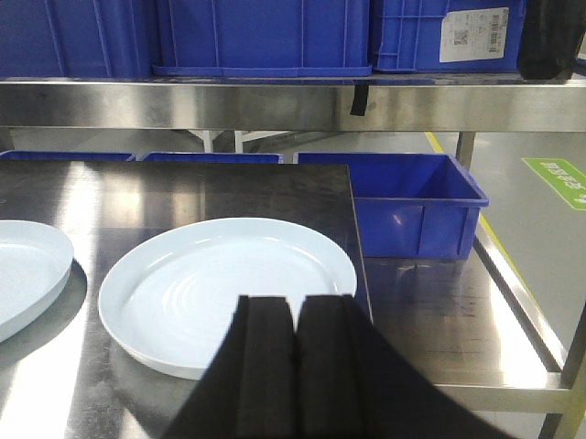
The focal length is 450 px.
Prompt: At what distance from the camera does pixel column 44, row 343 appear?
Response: It's about 0.299 metres away.

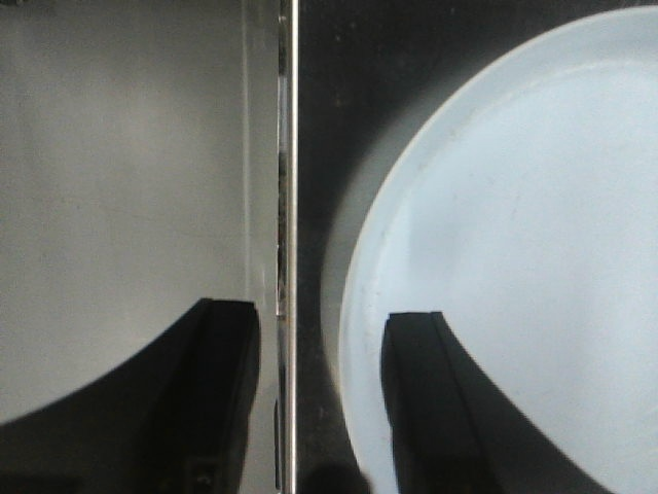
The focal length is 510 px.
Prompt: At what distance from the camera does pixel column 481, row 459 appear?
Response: It's about 0.071 metres away.

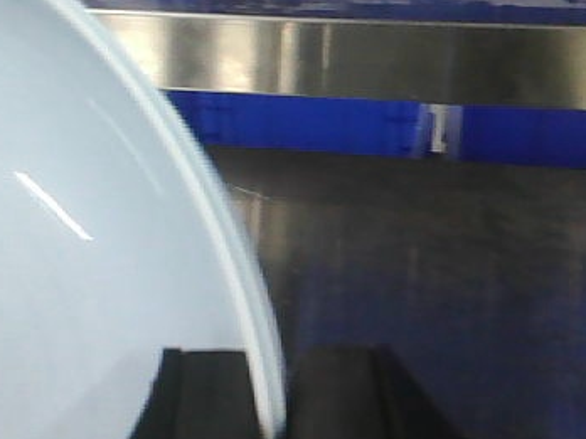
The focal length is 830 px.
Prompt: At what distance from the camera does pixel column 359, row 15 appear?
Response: It's about 0.560 metres away.

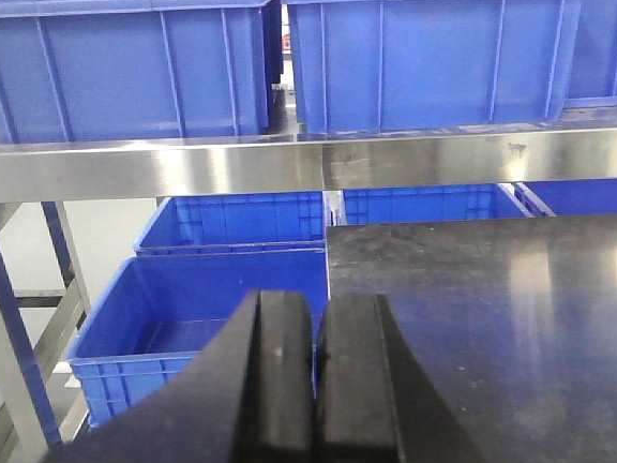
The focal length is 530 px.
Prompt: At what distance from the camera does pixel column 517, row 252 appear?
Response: It's about 0.546 metres away.

